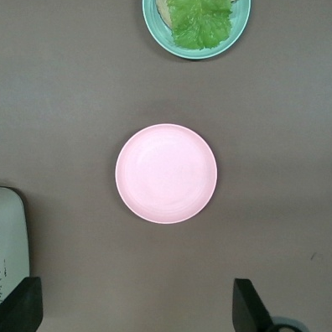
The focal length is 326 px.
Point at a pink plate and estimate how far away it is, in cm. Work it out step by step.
Location: (167, 173)
Endpoints: (115, 173), (217, 173)
Size in the image = 217 - 115 = 102 px
Real size: about 20.1 cm
Distance = focal length * real size / size in the image = 326 * 20.1 / 102 = 64.2 cm
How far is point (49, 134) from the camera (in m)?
0.649
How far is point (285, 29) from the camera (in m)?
0.618
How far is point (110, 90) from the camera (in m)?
0.636
